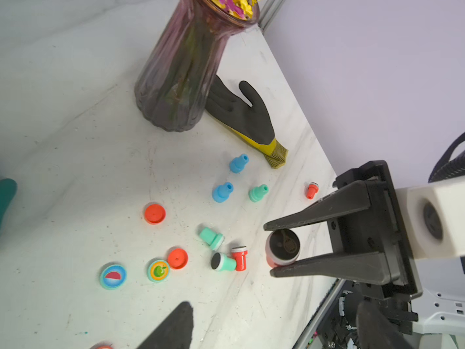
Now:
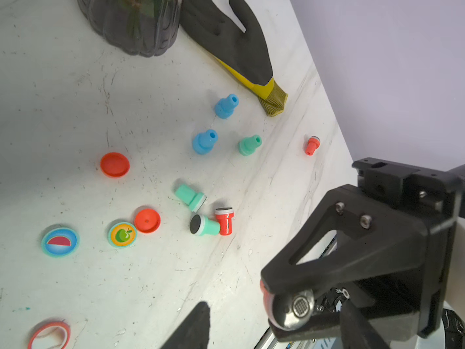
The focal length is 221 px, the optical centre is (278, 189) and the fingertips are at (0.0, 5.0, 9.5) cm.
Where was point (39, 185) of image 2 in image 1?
[101, 231]
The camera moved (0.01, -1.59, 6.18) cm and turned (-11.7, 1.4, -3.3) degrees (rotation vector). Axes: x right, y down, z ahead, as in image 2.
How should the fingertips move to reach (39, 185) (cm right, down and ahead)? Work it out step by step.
Same point in image 1: (101, 231)
Lens distortion: small
Corrected for the turn = (101, 231) rotated by (11.7, -1.4, 3.3) degrees = (94, 175)
Parallax in x = 94 - 39 = 55 px
Pixels from centre = 94 - 278 = -184 px
Depth = (focal length · move right - pixels from centre · move ahead) / parallax = (221 · 0.01 - (-184) · 6.18) / 55 = (2.21 - (-1137.12)) / 55 = 1139.33 / 55 = 20.7 cm
Right of the camera = (x - centre x) · depth / focal length = (39 - 278) · 20.7 / 221 = -22.4 cm
Down from the camera = (y - centre y) · depth / focal length = (185 - 189) · 20.7 / 221 = -0.4 cm
From the fingertips = (right, down, depth) - fingertips = (-22.4, -0.4, 20.7) - (0.0, 5.0, 9.5) = (-22.4, -5.4, 11.2) cm
Between the fingers? no
